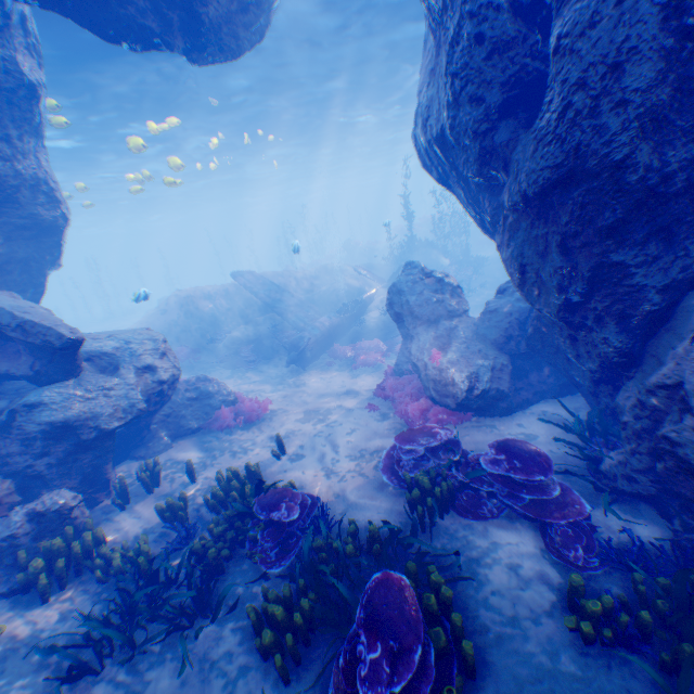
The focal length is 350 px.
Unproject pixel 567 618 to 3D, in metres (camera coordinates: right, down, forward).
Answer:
(2.53, 3.11, 3.98)

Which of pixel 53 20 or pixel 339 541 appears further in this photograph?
pixel 53 20

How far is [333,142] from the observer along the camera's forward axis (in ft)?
108

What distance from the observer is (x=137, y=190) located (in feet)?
49.6

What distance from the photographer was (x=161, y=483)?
8.45 meters

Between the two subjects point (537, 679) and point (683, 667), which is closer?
point (683, 667)

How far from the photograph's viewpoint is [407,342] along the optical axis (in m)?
10.9

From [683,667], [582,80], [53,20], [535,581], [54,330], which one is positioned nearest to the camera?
[683,667]

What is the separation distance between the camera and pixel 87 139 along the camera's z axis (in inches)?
800

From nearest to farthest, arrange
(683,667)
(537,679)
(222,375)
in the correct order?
(683,667)
(537,679)
(222,375)

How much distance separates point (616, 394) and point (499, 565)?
150 inches

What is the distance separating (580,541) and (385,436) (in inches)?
175

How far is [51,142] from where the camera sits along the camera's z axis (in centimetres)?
1972

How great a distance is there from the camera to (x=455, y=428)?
827 cm

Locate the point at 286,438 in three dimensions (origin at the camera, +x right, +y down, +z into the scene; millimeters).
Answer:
(-1644, 2502, 9477)

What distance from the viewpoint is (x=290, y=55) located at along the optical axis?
624 inches

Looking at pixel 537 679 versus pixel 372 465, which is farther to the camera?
pixel 372 465

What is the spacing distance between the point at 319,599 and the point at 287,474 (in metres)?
3.42

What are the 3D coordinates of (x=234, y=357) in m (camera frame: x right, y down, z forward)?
(-5.79, 0.53, 17.91)

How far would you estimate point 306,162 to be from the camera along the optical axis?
129 feet

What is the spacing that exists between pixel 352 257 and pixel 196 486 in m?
32.7

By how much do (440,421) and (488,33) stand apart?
7234 millimetres

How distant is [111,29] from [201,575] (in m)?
10.7
